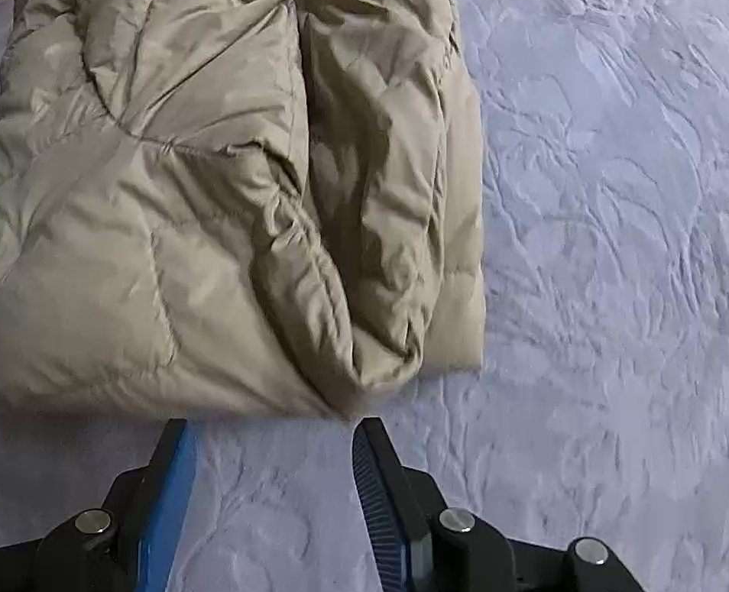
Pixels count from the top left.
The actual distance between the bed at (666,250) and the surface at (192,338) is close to 25 centimeters.
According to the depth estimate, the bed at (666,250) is 23 centimeters from the camera.
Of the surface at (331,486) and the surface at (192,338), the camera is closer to the surface at (192,338).
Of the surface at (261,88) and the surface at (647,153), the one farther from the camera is the surface at (647,153).
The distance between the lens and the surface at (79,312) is 17 centimeters.
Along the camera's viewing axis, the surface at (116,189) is 18 centimeters out.
